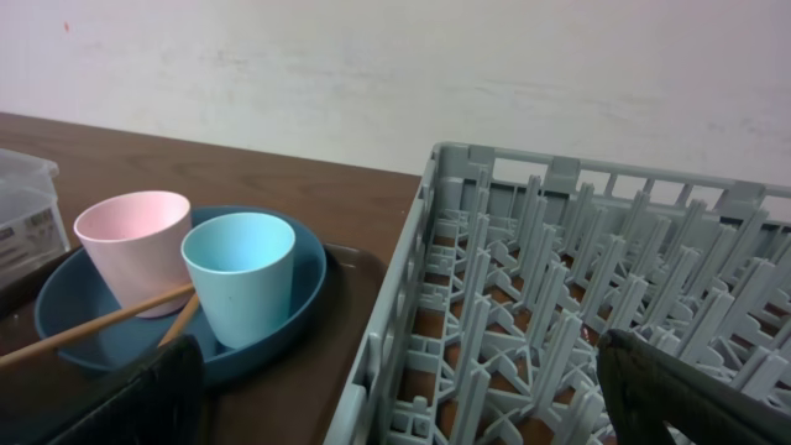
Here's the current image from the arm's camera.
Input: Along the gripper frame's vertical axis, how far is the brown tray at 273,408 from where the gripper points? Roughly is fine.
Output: Down 15 cm.
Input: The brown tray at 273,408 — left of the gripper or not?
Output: Yep.
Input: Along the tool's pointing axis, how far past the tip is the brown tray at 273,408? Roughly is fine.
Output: About 12 cm.
